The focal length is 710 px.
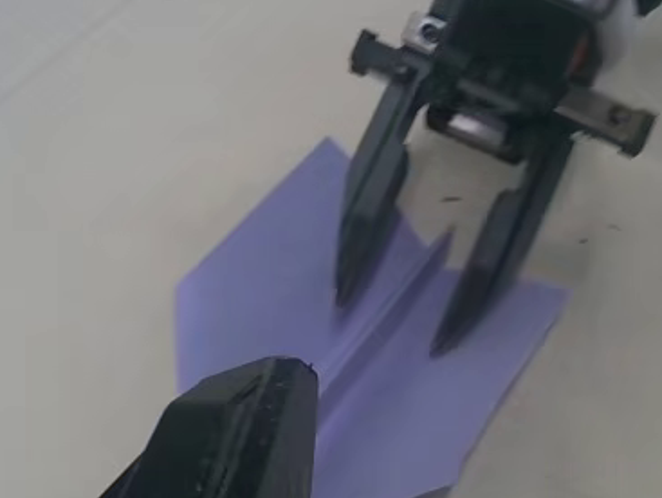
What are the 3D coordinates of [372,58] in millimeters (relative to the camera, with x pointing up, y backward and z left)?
(55, -212, -13)

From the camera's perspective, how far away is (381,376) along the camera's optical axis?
0.697 feet

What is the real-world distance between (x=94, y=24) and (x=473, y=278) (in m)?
0.275

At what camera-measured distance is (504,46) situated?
0.588 ft

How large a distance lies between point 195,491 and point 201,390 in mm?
21

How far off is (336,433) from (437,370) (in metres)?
0.035

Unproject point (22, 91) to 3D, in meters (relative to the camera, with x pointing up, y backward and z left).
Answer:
(0.072, -0.360, 0.142)

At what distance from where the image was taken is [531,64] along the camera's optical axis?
179 millimetres

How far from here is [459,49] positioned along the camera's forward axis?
18.4 cm

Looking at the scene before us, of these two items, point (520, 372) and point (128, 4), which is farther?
point (128, 4)

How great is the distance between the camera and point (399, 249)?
238mm

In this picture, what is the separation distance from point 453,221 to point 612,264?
0.056m

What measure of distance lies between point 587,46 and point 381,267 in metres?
0.094

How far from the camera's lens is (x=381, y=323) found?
0.220 metres

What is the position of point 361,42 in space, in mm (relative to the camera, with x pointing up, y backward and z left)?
(59, -212, -9)

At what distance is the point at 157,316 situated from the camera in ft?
0.794

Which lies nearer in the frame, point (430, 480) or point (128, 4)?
point (430, 480)

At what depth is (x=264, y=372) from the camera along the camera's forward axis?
85mm

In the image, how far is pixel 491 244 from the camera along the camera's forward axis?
20.6 centimetres

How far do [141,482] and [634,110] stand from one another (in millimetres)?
161
